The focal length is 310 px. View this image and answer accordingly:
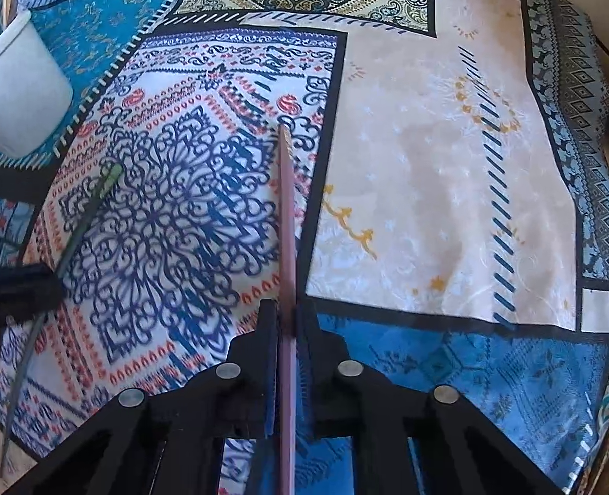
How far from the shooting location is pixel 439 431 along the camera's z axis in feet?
0.189

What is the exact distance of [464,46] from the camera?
0.195 metres

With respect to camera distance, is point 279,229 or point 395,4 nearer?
point 279,229

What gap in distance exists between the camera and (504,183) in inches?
5.98

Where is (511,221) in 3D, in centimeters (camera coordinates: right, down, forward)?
(11.6, -1.3, 14.4)

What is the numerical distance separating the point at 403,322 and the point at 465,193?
0.078 metres

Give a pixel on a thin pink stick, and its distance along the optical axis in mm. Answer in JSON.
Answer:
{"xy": [287, 214], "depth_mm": 141}

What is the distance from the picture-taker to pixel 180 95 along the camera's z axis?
17.0 centimetres

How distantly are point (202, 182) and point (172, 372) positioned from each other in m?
0.094

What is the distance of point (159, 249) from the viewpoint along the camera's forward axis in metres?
0.138

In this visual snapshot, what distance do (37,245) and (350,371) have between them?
18.8 centimetres

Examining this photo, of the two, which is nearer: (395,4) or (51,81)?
(51,81)

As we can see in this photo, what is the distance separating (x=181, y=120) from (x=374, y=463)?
0.188 m

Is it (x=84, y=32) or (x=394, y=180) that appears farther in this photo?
(x=84, y=32)

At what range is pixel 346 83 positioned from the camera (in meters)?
0.173

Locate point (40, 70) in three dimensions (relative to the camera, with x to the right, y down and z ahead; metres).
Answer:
(-0.184, -0.125, 0.129)

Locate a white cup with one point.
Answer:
(13, 89)

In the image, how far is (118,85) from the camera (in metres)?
0.177

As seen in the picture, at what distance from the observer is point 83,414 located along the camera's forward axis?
0.356ft
